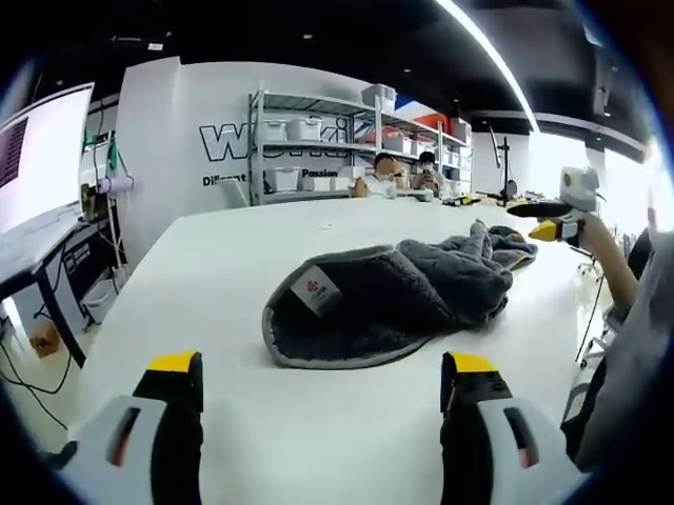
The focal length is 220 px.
the white label seen at (314, 288) grasp width:
2.9 cm
more distant of the metal shelf rack seen at (263, 97) / the grey towel seen at (408, 294):
the metal shelf rack
the white label seen at (314, 288) z distance from camera:
18.6 cm
